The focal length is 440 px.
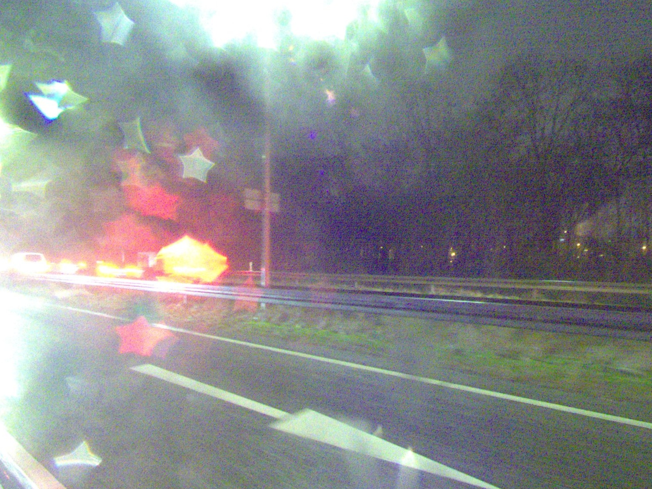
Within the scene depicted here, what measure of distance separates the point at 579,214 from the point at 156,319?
1630cm

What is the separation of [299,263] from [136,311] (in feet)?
61.3

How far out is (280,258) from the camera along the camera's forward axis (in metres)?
36.8

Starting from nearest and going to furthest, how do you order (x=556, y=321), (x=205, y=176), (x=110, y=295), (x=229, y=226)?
1. (x=556, y=321)
2. (x=110, y=295)
3. (x=205, y=176)
4. (x=229, y=226)

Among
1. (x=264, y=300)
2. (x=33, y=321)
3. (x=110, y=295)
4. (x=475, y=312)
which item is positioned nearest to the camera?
(x=475, y=312)

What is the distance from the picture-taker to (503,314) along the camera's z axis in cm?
588

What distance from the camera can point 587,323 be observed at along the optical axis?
5146 millimetres

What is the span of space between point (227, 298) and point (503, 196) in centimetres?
1589

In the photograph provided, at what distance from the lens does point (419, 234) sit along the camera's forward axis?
2563 centimetres

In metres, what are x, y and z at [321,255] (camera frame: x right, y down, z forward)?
(-0.31, 0.72, 30.99)

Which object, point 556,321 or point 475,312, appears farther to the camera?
point 475,312

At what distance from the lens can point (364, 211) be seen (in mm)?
64361

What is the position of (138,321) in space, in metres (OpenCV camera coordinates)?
(-4.17, 1.68, 10.00)

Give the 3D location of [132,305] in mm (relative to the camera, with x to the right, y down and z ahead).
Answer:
(-5379, 1639, 12500)

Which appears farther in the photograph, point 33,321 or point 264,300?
point 33,321

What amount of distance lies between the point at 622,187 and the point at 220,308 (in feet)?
138

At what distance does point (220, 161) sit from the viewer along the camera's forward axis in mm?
46430

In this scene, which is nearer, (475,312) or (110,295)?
(475,312)

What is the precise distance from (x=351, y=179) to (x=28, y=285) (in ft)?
96.3

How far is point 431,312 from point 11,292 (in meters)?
19.0

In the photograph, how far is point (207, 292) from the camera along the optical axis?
34.7ft

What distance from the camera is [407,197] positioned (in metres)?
37.3

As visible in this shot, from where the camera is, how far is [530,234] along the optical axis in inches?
767
